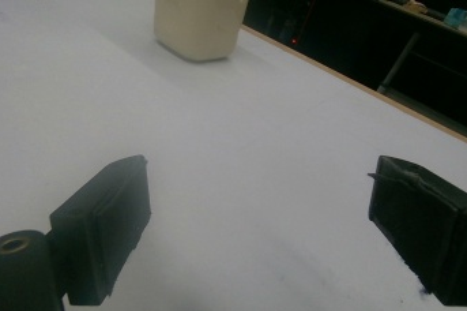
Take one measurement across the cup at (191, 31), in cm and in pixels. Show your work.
Physical size: about 9.6 cm
Edge pixels: (154, 31), (238, 31)
Size in the image = 238 - 154 = 84 px
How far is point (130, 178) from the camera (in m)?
0.08
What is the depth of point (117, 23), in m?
0.36
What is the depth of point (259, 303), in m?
0.14
